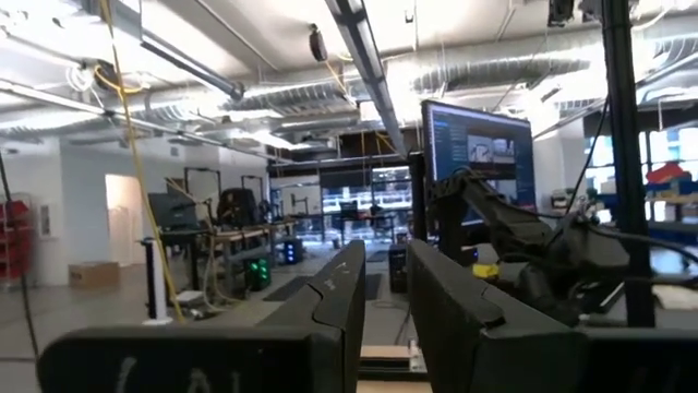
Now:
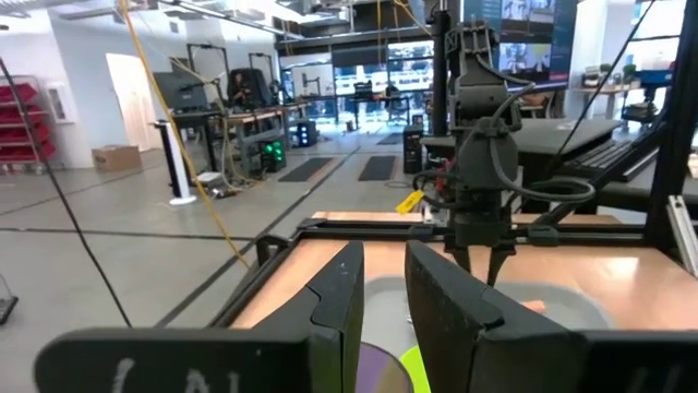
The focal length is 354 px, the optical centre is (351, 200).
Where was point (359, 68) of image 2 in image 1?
[345, 189]
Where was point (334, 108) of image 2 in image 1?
[320, 225]
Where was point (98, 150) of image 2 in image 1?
[76, 266]
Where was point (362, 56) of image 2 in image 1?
[348, 178]
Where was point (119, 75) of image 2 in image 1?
[114, 194]
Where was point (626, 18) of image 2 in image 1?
[579, 148]
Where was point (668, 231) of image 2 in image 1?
hidden
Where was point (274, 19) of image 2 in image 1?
[267, 146]
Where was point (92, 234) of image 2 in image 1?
hidden
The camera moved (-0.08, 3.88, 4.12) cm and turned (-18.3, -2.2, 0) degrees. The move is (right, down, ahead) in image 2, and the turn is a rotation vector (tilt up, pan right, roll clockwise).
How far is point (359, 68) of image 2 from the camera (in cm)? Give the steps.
In image 1: (345, 189)
Lens distortion: small
With the camera's turn undone = (345, 189) rotated by (18.3, 2.2, 0) degrees = (359, 71)
Shift in y = 71 - 68 = 3 px, too small to triangulate
Estimated depth: about 562.3 cm
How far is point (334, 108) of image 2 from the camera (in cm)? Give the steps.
In image 1: (320, 225)
Lens distortion: small
With the camera's turn undone = (320, 225) rotated by (18.3, 2.2, 0) degrees = (333, 110)
Shift in y = 110 - 108 = 2 px, too small to triangulate
Estimated depth: about 577.8 cm
